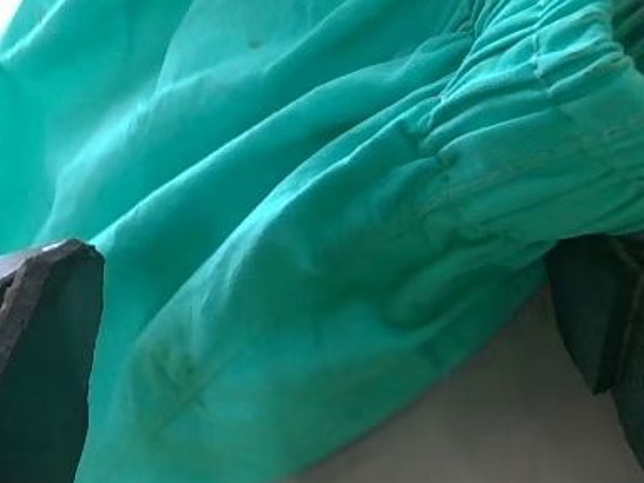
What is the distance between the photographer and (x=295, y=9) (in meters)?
0.120

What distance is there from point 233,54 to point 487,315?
0.071 metres

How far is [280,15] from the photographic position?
123 mm

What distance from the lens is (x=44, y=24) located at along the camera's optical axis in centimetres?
16.8

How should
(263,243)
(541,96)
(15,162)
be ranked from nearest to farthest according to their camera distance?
1. (541,96)
2. (263,243)
3. (15,162)

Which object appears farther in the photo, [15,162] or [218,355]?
[15,162]

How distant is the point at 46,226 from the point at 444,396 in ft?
0.350

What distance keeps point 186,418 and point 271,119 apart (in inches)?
2.16

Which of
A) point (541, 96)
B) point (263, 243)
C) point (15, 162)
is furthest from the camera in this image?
point (15, 162)

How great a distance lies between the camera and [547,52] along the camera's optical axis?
0.070 meters

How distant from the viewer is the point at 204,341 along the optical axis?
107 mm

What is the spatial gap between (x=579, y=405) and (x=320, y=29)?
0.071 m

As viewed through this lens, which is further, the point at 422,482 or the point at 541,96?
the point at 422,482

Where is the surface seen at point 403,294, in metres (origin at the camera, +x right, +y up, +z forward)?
(0.012, -0.008, 0.097)

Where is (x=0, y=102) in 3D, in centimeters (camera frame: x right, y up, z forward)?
(-9.4, 4.0, 18.1)

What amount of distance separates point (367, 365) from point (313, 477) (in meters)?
0.023

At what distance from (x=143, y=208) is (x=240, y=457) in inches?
1.90

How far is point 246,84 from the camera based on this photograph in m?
0.119

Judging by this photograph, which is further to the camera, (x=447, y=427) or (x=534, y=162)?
(x=447, y=427)

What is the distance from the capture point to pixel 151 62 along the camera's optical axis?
0.158 meters

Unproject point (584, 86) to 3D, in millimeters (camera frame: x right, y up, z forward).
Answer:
(27, 16, 68)

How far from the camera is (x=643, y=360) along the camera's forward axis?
80 mm

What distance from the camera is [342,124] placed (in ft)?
0.331
